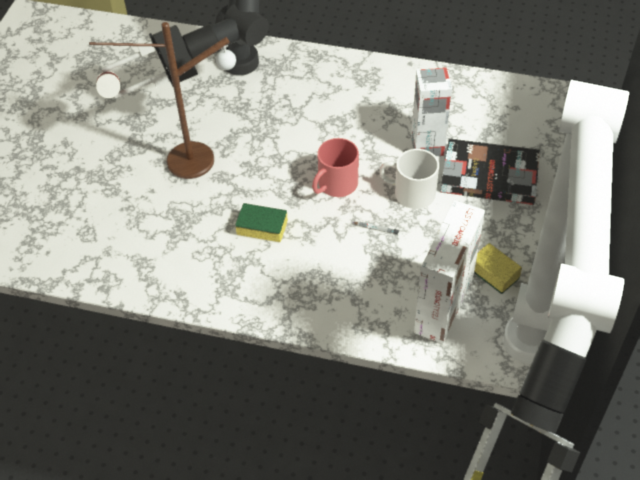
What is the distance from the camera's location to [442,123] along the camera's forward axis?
2.04 m

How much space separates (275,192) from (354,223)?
0.19 meters

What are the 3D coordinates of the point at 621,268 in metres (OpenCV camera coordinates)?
(0.534, 0.050, 1.729)

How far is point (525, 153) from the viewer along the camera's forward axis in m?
2.09

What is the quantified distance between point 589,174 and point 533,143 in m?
0.86

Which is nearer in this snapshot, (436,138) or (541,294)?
(541,294)

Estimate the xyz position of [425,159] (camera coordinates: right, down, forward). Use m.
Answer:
(0.219, -0.167, 2.030)

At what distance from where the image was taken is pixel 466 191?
2042 millimetres

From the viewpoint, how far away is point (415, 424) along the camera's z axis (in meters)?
2.64

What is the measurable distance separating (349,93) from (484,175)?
39.6cm

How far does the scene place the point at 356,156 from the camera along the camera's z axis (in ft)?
6.69

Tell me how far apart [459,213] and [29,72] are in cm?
115.2

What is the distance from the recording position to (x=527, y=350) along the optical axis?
5.851 ft

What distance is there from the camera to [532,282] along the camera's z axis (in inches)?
65.46

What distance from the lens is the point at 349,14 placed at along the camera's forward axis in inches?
144.93

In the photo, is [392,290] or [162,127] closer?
[392,290]
